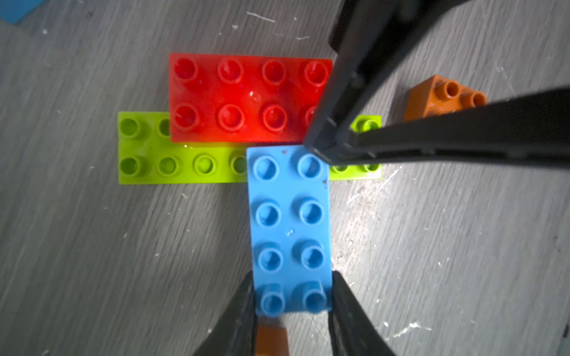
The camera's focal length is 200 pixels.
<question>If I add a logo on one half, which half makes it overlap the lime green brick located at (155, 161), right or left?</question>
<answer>left</answer>
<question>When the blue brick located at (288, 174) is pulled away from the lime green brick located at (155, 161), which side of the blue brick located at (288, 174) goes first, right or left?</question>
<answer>right</answer>
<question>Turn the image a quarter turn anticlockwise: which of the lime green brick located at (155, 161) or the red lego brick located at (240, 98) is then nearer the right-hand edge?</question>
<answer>the lime green brick</answer>
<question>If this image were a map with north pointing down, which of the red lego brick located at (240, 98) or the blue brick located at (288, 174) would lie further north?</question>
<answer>the blue brick</answer>
